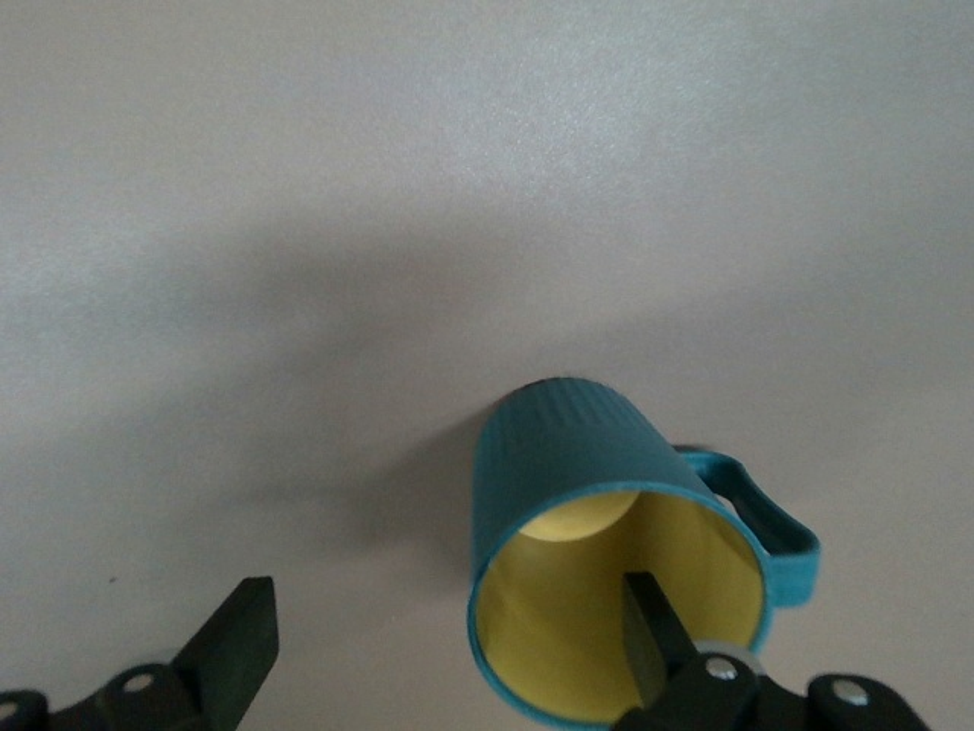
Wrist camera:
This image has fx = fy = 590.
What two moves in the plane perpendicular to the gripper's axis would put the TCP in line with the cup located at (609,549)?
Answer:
It's 6.0 centimeters right and 2.3 centimeters down.
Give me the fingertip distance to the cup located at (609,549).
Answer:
It measures 9.7 centimeters.
